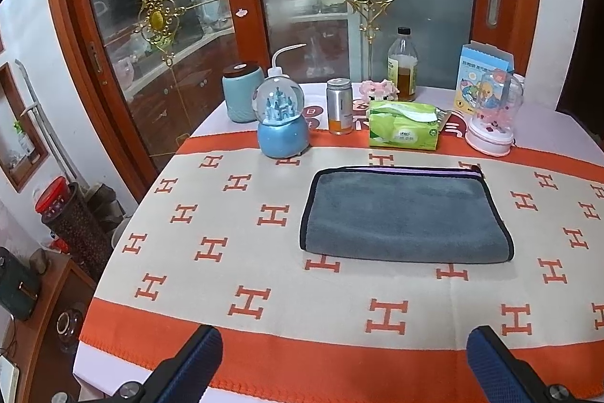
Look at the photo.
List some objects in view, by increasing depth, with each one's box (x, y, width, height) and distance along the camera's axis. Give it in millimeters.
- gray folded towel: [300, 167, 214, 97]; 427 mm
- blue snow globe: [253, 44, 56, 114]; 495 mm
- green tissue pack: [369, 101, 71, 49]; 509 mm
- blue cardboard box: [455, 41, 59, 76]; 531 mm
- teal canister: [222, 62, 42, 61]; 564 mm
- white squeeze bottle: [387, 27, 31, 74]; 592 mm

